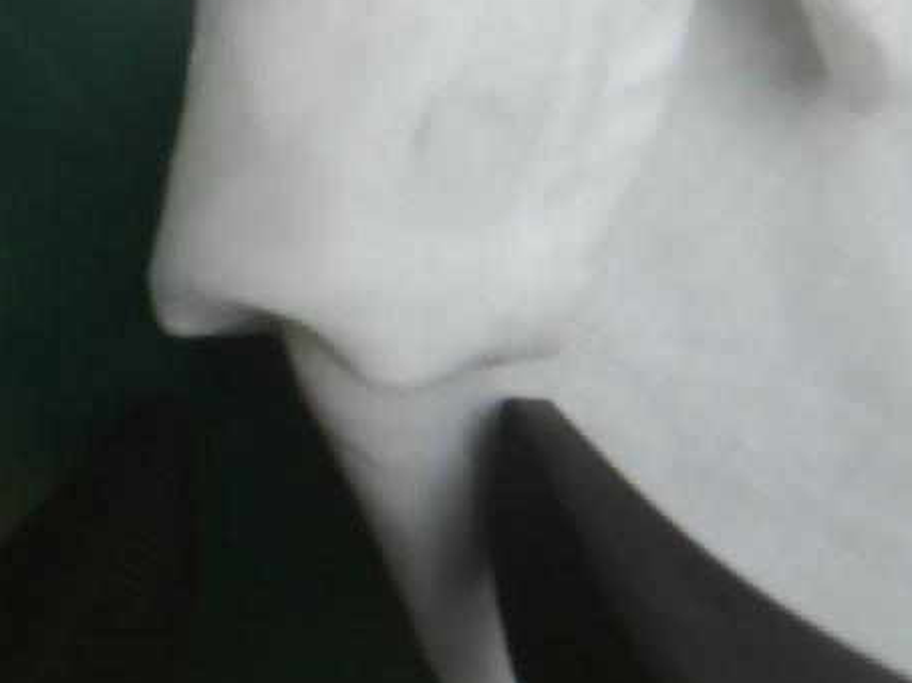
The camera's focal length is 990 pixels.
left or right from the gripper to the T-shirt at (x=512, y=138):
right
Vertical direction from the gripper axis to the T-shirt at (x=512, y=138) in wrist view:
up
